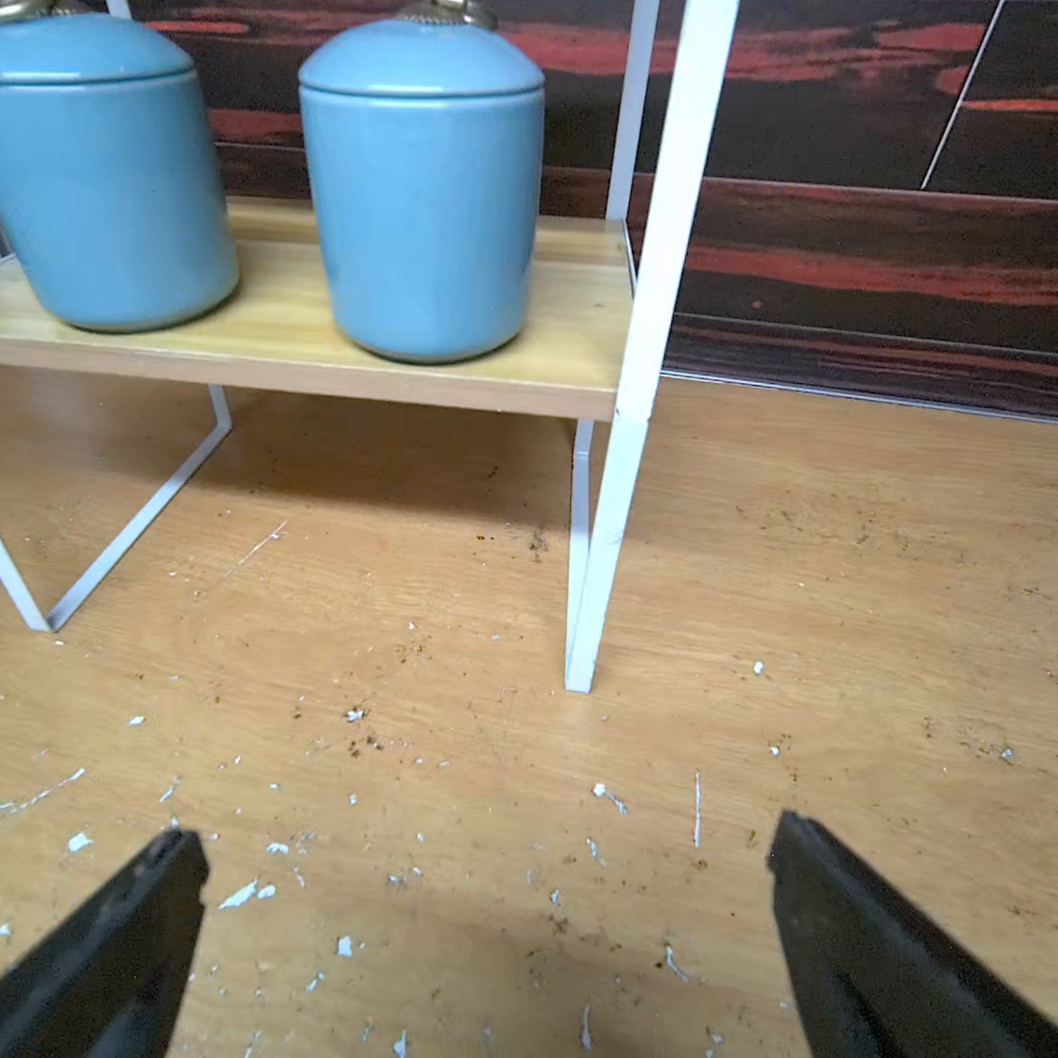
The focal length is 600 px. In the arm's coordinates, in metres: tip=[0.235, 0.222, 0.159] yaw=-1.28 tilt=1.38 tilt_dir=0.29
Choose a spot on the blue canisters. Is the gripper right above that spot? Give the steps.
Blue canisters: pixel (93, 175)
Where the gripper would land: below the image
Offset right in the image ≈ -0.125 m
Offset up in the image ≈ 0.171 m
Image right, in the arm's axes = (cos(yaw), sin(yaw)) = (cos(-1.28), sin(-1.28)) = (0.287, -0.958)
Image up, in the arm's axes = (-sin(yaw), cos(yaw)) = (0.958, 0.287)
Move = offset right · image right + offset up · image up = -0.125 · (0.287, -0.958) + 0.171 · (0.958, 0.287) = (0.128, 0.169) m
Goal = tip + move = (0.235, 0.222) + (0.128, 0.169) = (0.363, 0.391) m
Distance to move = √(0.128² + 0.169²) = 0.212 m
Lined up (within 0.02 m)? 0.212 ≥ 0.02, so no
